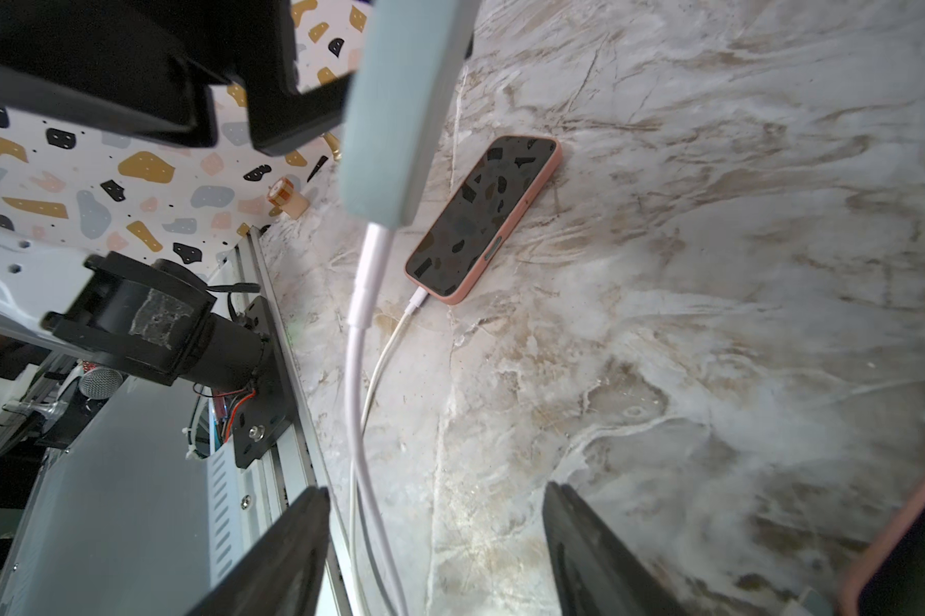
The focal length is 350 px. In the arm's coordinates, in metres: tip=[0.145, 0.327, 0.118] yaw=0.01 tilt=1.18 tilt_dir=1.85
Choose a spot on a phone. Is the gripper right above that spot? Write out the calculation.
Phone: at (485, 208)
Where the gripper would land: (556, 536)
Error right in the picture ≈ -0.011 m
Error up in the picture ≈ 0.207 m
Picture right, in the arm's axes = (cos(yaw), sin(yaw)) = (cos(0.01), sin(0.01)) = (1.000, 0.010)
Picture up, in the arm's axes = (-sin(yaw), cos(yaw)) = (-0.010, 1.000)
Move = error right · picture right + error up · picture up = -0.011 · (1.000, 0.010) + 0.207 · (-0.010, 1.000) = (-0.013, 0.207) m
Target = tip + move = (0.145, 0.327) + (-0.013, 0.207) = (0.132, 0.534) m
Length of the move = √((-0.013)² + 0.207²) = 0.207 m
Lined up (within 0.02 m)? 0.207 ≥ 0.02, so no
